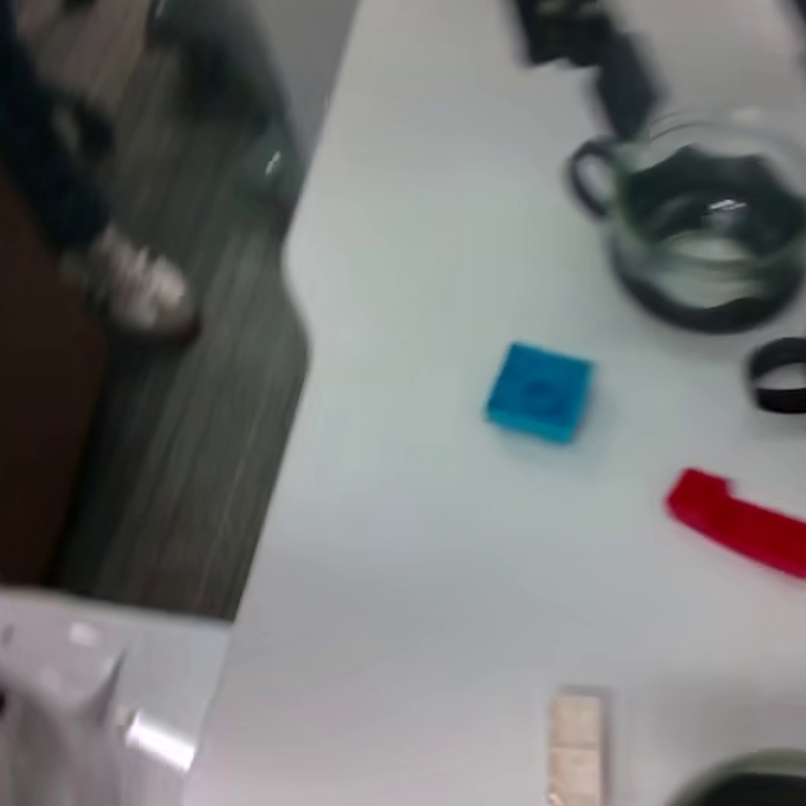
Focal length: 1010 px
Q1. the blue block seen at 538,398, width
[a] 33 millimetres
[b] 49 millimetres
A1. a

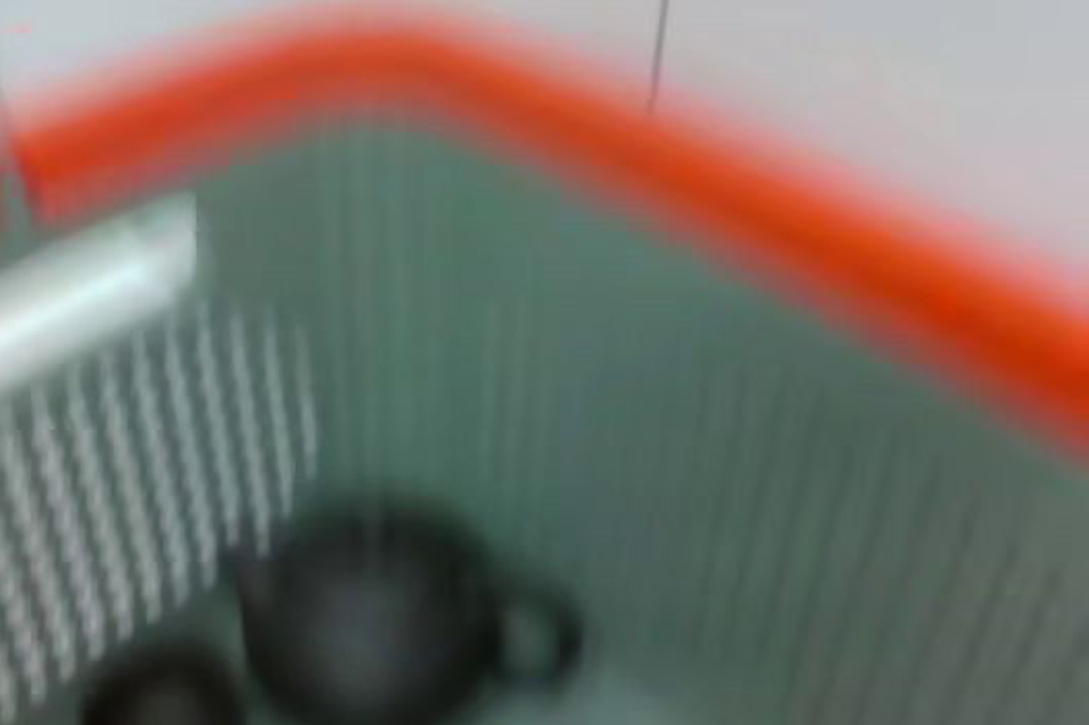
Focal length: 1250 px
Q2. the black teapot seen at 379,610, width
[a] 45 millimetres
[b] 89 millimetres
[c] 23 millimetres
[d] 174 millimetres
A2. b

